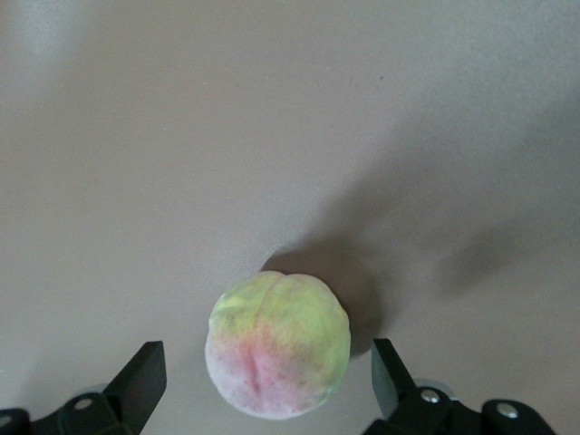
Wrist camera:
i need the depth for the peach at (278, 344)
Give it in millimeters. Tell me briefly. Estimated at 163 millimeters.
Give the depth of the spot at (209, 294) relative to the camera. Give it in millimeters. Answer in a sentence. The camera is 242 millimeters from the spot at (209, 294).
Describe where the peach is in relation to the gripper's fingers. The peach is between the gripper's two fingers.
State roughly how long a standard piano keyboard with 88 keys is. A standard 88-key piano keyboard is about 1.2 metres long.
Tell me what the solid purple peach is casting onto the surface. A shadow, but the peach is yellow-green and pink, not purple
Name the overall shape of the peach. Round, with a crease
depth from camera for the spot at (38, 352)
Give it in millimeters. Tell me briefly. 336 millimeters from the camera.
